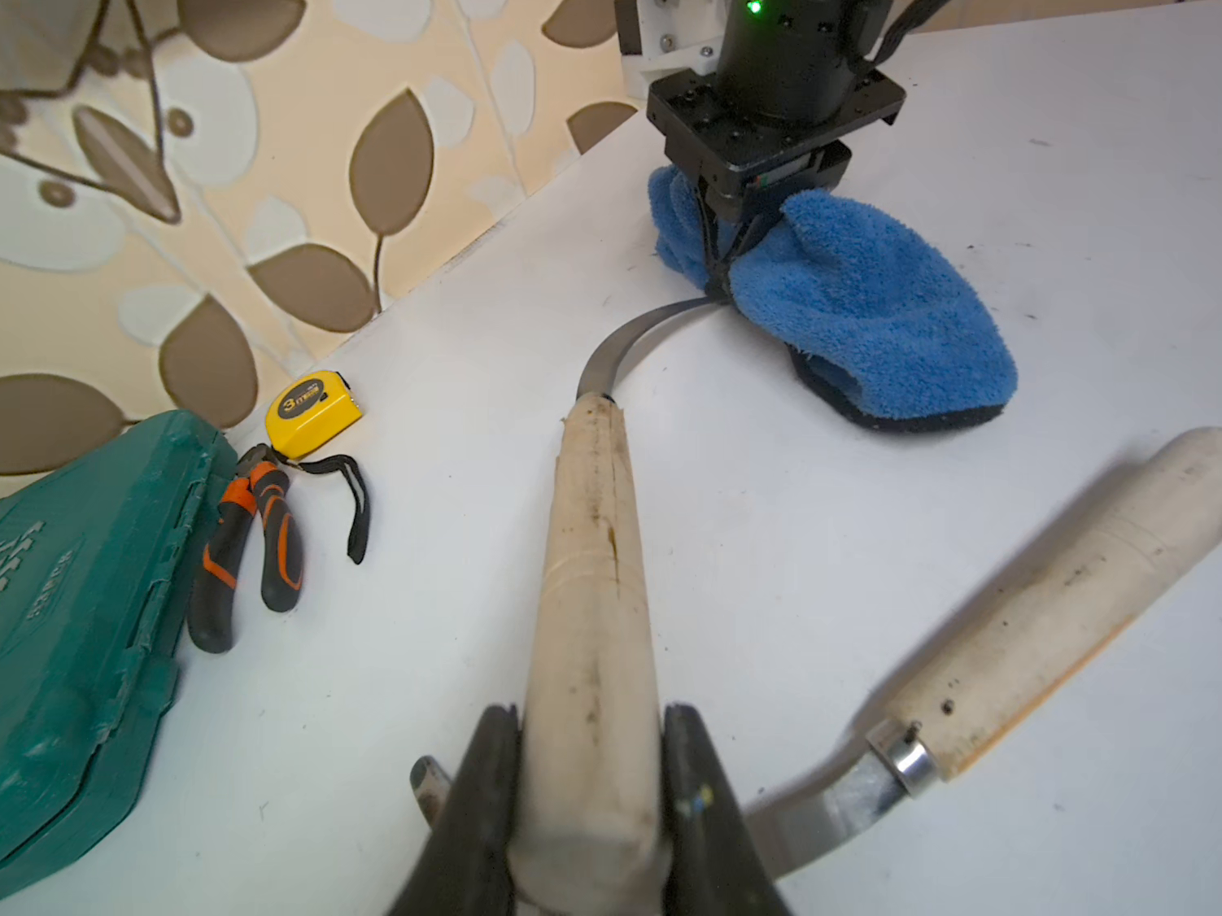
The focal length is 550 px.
Drawing a vertical line through the blue rag at (883,324), how many of the yellow tape measure at (313,409) and the blue rag at (883,324) lie strictly to its right in the picture: none or one?
none

For someone standing opposite the camera and facing it, is the blue rag at (883,324) to their left or right of the yellow tape measure at (313,409)?
left

If a point cloud filter discards everything nearer than a cutoff distance, which of the blue rag at (883,324) or the yellow tape measure at (313,409) could survive while the other is cut?
the yellow tape measure

